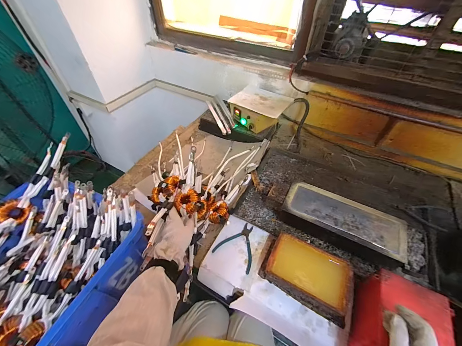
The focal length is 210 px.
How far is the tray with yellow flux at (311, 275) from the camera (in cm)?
55.5
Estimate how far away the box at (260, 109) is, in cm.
98.7
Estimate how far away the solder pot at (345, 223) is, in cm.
64.2
